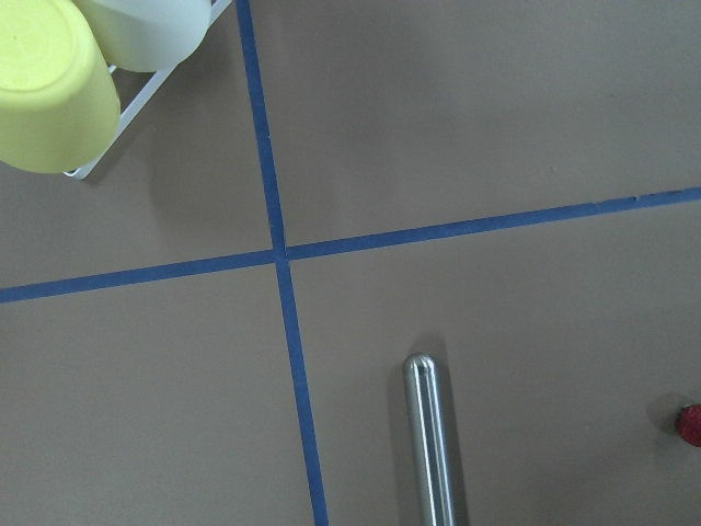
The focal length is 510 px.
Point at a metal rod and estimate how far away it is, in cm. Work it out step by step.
Location: (420, 366)
Edges: (413, 442), (443, 438)
Apparent span = √((443 − 413)² + (442 − 438)²) = 30 px
True span ≈ 2.2 cm
Distance = focal length × true span ÷ apparent span = 510 × 2.2 ÷ 30 = 37.4 cm
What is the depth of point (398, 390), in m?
0.369
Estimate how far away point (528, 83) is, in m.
0.372
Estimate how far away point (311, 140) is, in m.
0.362
